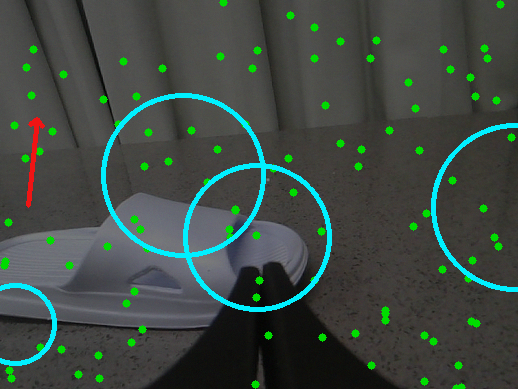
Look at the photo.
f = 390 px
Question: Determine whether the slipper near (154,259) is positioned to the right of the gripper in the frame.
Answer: no

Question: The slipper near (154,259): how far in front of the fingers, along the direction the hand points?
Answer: about 4.1 inches

